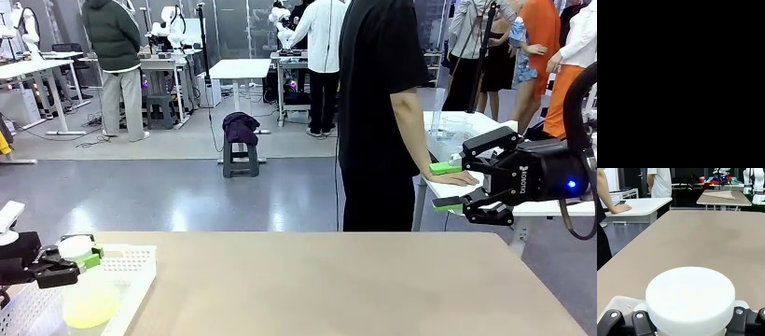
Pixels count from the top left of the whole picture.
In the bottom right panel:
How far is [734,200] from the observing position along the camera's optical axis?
1861 mm

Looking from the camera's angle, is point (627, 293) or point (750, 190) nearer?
point (627, 293)

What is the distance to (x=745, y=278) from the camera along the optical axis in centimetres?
39.3

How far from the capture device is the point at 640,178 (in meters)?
4.931

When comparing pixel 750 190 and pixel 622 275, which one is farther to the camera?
pixel 750 190

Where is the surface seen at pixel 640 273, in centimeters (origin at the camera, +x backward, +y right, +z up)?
(-43.9, -10.3, -5.3)

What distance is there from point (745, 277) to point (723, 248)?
16.3 cm

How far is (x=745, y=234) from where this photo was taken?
0.646 m

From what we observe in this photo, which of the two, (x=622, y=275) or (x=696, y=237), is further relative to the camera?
(x=696, y=237)

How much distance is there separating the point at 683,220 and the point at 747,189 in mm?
2020

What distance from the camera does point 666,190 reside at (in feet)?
8.002

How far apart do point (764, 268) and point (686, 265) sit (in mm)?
208

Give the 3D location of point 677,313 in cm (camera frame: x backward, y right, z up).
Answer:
(-8.7, -0.2, -3.2)

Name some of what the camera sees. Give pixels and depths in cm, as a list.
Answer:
- white cap [690, 300]: 9.5 cm

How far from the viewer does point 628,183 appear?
515.4 centimetres

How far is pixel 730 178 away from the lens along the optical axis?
372.1cm

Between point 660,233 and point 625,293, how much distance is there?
1.231ft

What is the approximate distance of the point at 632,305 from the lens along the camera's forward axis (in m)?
0.238
